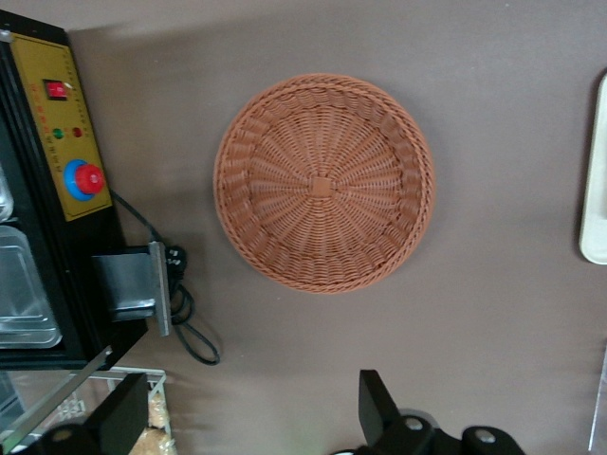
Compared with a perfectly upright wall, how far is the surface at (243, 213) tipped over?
35°
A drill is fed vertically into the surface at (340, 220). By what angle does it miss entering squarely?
2°
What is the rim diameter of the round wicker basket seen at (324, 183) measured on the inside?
27 centimeters
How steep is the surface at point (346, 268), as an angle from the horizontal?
53°
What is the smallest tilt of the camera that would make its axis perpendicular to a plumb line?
71°
